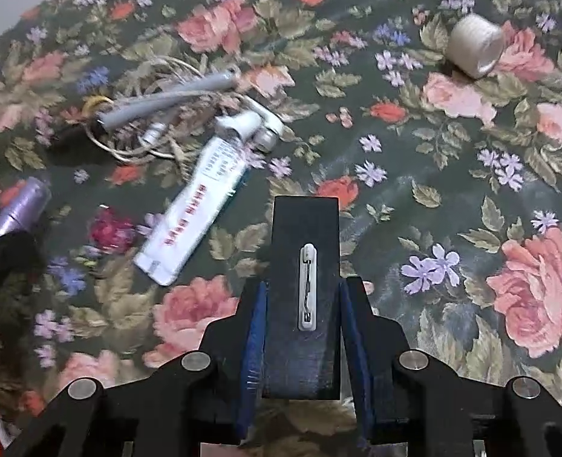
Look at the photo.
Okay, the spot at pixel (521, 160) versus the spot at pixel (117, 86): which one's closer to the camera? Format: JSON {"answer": "spot at pixel (521, 160)"}
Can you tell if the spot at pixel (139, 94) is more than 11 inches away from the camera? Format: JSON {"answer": false}
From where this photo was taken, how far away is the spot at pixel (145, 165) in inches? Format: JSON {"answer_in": 8.4}
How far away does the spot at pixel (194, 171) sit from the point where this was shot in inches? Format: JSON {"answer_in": 8.0}
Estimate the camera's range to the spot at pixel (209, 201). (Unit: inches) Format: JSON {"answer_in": 7.5}
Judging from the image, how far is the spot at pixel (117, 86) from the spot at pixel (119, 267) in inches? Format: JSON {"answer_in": 4.8}
